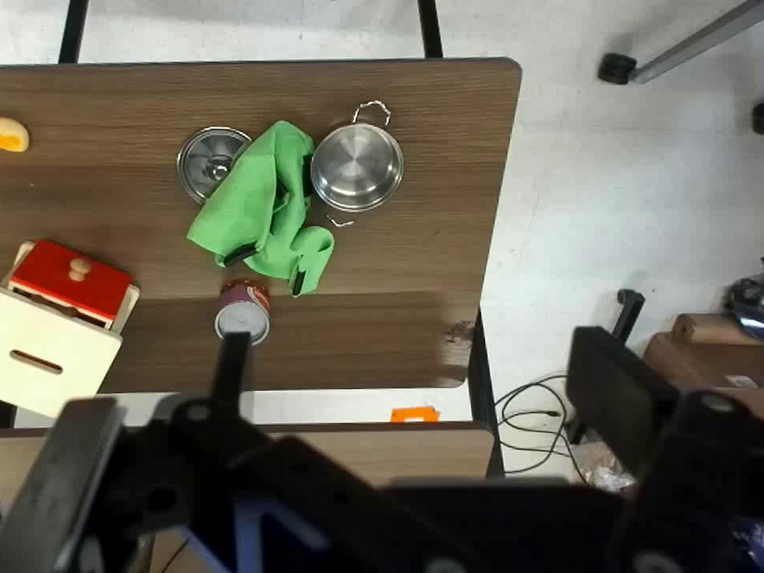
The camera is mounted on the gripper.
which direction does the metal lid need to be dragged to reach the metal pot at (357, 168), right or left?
right
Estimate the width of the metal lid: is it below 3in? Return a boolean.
true
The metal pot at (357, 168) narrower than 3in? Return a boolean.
false
